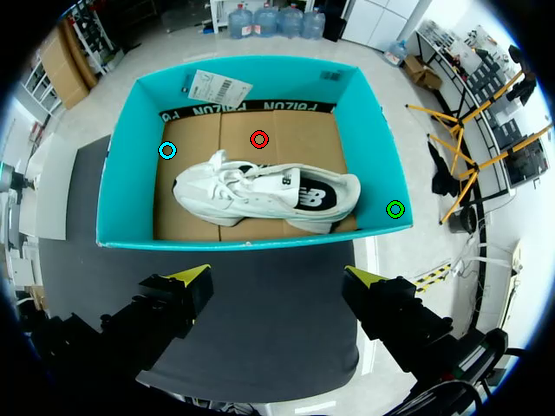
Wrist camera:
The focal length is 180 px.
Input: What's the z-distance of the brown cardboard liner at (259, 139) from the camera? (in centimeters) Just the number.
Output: 35.0
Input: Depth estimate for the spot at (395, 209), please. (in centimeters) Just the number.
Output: 21.5
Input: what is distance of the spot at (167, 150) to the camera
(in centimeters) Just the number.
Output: 32.7
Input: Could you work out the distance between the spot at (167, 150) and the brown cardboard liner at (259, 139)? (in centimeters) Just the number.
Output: 19.9
